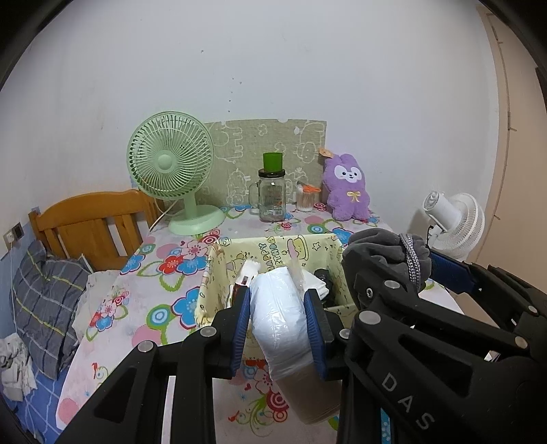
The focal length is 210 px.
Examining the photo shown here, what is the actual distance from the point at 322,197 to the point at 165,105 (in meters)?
0.61

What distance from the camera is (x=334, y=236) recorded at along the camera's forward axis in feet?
1.06

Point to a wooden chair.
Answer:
(92, 229)

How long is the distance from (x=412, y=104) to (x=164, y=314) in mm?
965

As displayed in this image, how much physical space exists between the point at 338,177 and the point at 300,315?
0.56 meters

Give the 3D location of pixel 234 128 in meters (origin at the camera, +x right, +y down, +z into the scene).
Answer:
(-0.126, -0.336, 0.570)

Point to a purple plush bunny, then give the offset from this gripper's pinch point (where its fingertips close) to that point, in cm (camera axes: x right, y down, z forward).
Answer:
(349,191), offset (21.1, -16.9, 43.7)

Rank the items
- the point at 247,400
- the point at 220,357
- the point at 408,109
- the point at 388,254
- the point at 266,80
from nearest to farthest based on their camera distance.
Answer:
the point at 220,357, the point at 388,254, the point at 247,400, the point at 266,80, the point at 408,109

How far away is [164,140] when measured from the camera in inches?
14.40

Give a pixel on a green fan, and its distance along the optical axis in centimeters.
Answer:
(171, 171), 40.0 centimeters

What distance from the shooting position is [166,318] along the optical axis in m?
0.29

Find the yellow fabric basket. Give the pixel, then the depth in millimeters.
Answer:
(274, 246), 323 millimeters

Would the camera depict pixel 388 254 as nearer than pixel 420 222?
Yes

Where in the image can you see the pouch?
[383, 249]

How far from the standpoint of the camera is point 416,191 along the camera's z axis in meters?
0.72

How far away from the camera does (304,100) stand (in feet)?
1.77

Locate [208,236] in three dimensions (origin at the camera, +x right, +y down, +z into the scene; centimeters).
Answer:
(-17.4, -0.7, 52.2)

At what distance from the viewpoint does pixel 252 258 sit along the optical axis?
0.33 metres

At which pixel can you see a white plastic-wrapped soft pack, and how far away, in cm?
(284,321), 9.7 cm

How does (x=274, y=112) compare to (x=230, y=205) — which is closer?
(x=274, y=112)

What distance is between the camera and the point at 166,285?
0.36 metres

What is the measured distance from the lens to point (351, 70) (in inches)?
19.07

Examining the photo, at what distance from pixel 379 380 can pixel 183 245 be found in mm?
514
